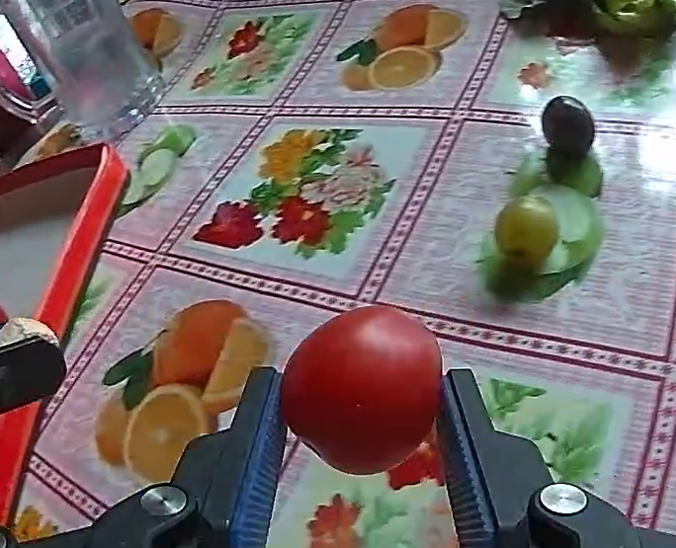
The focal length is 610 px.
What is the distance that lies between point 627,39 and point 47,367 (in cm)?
32.1

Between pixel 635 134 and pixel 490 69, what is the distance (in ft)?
0.322

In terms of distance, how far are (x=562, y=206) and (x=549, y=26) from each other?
14.6 cm

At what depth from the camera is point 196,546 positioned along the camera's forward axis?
0.074 meters

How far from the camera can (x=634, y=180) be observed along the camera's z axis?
238 mm

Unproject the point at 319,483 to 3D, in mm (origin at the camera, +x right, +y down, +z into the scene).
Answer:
(-7, 72, 202)

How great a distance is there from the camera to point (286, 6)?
0.442m

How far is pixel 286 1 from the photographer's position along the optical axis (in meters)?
0.444

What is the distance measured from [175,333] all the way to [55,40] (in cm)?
24.8

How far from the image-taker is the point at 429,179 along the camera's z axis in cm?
28.1

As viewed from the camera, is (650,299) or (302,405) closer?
(302,405)

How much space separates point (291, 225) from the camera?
0.293 metres

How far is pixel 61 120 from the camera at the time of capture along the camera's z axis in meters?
0.488

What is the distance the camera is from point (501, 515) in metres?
0.075

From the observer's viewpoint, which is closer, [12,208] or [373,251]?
[373,251]

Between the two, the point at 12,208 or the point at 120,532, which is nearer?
the point at 120,532

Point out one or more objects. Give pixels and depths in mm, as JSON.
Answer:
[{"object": "tomato", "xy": [361, 389], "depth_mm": 107}]

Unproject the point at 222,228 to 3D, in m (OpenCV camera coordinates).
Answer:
(-0.059, -0.023, 0.309)
